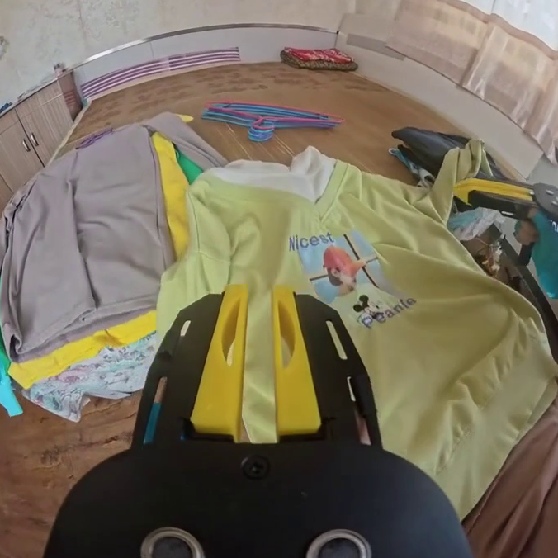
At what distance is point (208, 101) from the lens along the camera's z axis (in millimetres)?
781

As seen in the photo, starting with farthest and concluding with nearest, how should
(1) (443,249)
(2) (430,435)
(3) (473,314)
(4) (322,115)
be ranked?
1. (4) (322,115)
2. (1) (443,249)
3. (3) (473,314)
4. (2) (430,435)

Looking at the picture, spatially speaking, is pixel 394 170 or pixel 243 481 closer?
pixel 243 481

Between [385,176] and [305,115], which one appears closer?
[385,176]

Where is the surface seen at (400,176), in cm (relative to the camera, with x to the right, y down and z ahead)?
(32.3, -27.0, 53.7)

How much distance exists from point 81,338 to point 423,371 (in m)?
0.480

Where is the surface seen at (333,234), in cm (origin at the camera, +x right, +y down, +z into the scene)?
(9.0, -7.2, 37.2)

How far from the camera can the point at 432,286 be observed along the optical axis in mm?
330

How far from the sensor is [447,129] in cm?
89.5

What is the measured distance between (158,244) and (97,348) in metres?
0.188

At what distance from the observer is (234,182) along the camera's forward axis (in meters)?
0.351

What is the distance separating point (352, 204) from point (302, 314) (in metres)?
0.375

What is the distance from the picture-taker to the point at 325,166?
0.451m

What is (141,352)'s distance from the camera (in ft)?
1.149

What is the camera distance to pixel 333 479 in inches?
1.65

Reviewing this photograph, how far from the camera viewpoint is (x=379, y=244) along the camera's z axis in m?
0.379

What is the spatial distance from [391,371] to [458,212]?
0.482 metres

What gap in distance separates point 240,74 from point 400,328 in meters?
1.584

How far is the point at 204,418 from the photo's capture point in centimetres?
5.9

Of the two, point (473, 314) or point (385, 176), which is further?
point (385, 176)

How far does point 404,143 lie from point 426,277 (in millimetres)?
437

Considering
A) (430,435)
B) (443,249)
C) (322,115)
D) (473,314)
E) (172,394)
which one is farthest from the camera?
(322,115)

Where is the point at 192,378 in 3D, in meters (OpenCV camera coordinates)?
(-0.029, 0.033, 0.071)
